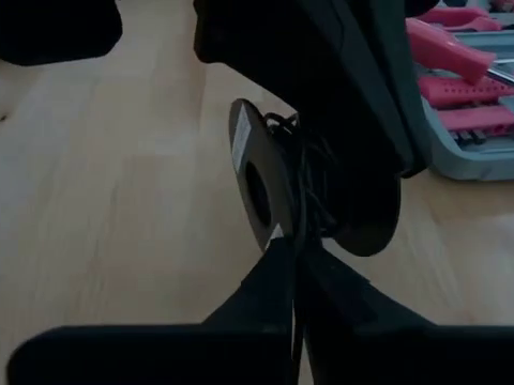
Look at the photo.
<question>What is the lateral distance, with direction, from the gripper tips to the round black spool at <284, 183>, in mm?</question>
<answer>left 3</answer>
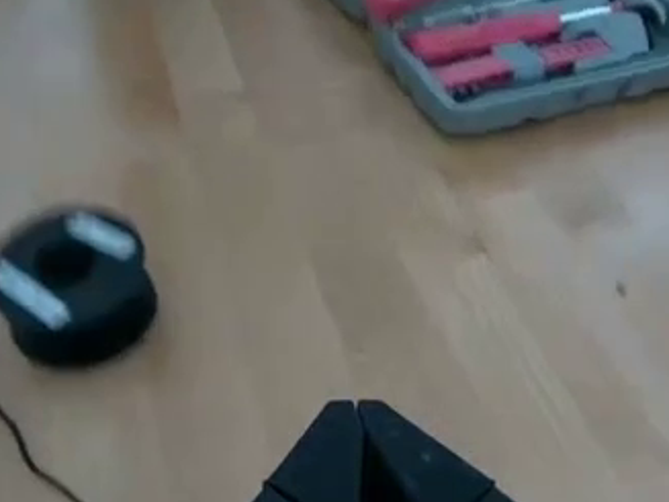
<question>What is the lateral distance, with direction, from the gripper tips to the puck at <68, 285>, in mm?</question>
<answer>left 104</answer>
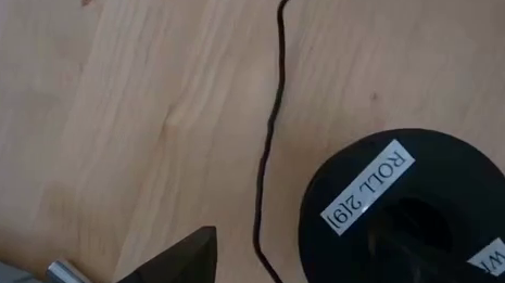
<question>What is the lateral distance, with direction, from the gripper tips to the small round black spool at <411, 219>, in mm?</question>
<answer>right 34</answer>
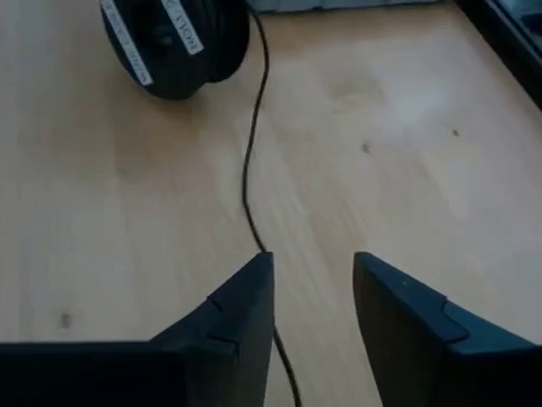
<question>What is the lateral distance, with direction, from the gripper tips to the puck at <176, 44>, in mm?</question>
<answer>left 58</answer>
